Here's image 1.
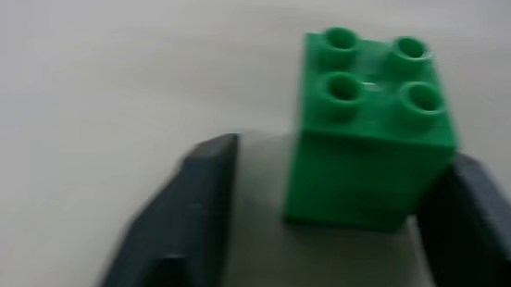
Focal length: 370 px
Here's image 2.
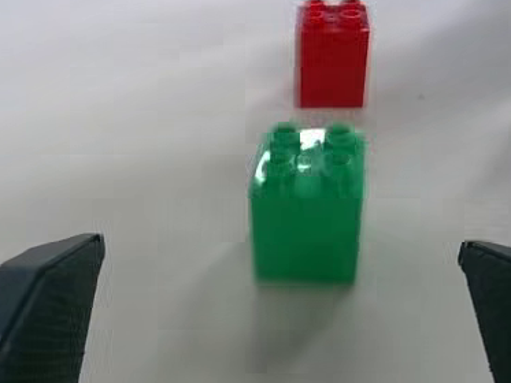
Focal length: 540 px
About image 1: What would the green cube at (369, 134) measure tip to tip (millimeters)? 46 millimetres
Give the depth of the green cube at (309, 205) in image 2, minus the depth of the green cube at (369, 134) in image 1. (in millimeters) 90 millimetres
